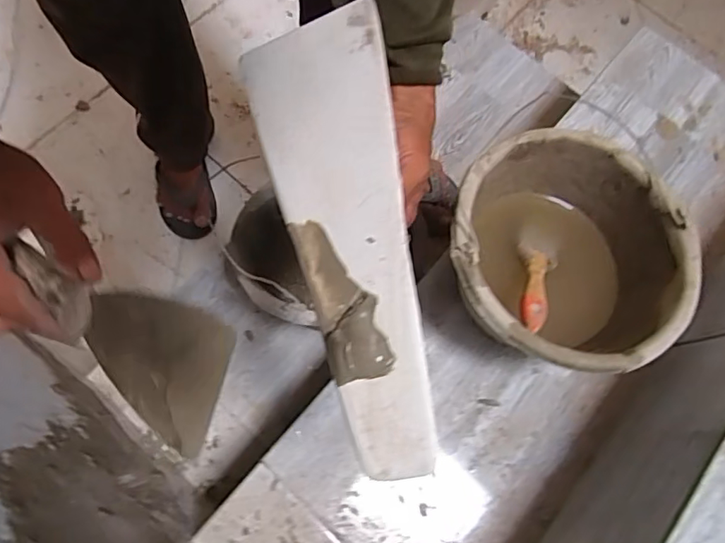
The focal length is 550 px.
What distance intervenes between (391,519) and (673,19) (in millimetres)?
1322

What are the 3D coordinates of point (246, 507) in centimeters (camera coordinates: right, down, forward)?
(-12.0, 24.0, 57.7)

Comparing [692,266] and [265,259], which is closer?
[692,266]

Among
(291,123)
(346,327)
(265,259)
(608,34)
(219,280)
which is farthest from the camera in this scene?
(608,34)

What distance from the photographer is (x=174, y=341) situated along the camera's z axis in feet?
0.986

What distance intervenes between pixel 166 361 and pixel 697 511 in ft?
1.336

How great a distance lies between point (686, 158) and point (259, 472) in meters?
0.671

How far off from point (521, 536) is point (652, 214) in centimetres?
35.9

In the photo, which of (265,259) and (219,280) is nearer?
(265,259)

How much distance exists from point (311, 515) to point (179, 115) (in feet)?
1.958

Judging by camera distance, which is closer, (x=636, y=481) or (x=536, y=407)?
(x=636, y=481)

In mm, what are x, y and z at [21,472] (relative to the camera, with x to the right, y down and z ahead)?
(-241, 140, 391)

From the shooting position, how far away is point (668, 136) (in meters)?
0.753

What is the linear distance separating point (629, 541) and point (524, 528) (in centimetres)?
14.4

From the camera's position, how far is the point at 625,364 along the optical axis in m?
0.494

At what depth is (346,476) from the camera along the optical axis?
1.951 ft

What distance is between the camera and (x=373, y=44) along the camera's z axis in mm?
347

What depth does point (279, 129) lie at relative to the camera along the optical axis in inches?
14.37

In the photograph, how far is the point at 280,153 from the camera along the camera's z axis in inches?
14.23

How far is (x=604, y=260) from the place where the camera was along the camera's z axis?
62.9 centimetres

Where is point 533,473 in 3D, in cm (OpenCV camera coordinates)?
(18.5, 21.8, 61.9)

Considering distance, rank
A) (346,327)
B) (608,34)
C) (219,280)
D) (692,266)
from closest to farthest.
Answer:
(346,327) < (692,266) < (219,280) < (608,34)

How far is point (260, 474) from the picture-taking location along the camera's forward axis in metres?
0.587
